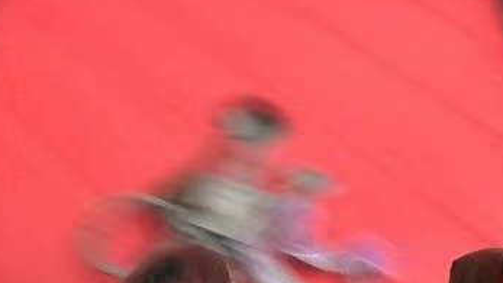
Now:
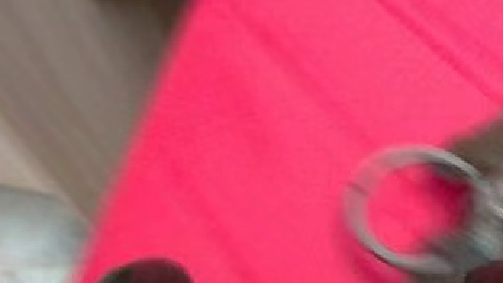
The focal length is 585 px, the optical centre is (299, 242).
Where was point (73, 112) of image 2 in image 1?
out of view
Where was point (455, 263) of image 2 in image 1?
hidden
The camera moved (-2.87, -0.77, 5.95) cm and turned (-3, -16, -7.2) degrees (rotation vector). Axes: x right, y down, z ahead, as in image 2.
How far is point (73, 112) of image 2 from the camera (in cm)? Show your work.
Match in image 1: out of view, so can't triangulate
Depth ≈ 53.5 cm
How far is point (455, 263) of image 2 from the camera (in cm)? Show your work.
Match in image 1: hidden, so can't triangulate
Depth ≈ 13.1 cm
